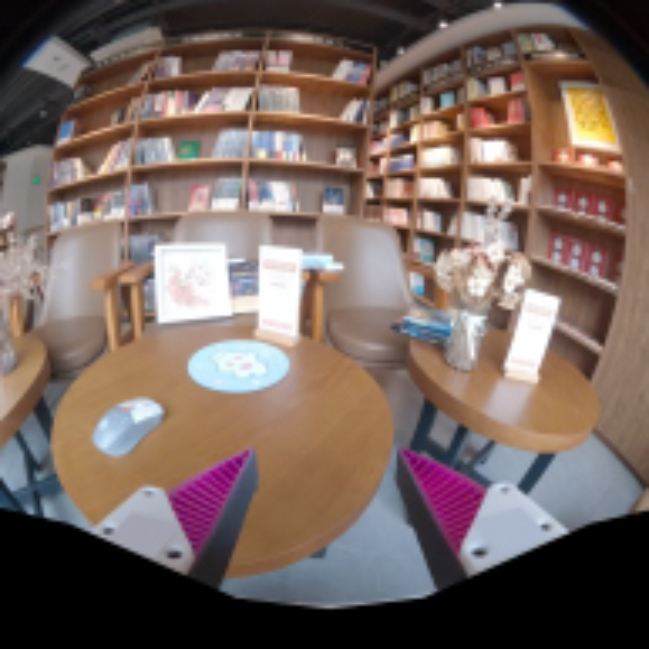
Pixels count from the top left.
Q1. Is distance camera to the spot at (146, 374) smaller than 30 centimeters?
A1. No

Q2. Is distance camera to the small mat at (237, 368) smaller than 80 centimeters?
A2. Yes

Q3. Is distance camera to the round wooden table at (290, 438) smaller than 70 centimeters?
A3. Yes

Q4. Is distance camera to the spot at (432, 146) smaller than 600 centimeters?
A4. Yes

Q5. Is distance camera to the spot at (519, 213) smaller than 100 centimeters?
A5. No

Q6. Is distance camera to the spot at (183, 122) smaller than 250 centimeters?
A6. Yes

